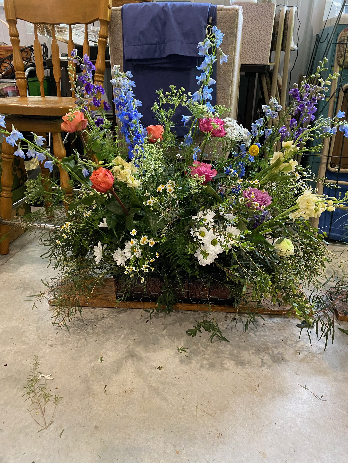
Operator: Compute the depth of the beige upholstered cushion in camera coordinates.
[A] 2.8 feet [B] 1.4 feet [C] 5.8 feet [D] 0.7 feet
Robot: C
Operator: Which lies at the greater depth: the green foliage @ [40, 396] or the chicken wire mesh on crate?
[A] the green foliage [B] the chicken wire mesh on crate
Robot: B
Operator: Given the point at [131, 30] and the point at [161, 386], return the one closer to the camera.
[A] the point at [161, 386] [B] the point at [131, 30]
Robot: A
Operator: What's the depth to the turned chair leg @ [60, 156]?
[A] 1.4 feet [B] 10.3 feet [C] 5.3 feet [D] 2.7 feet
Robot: C
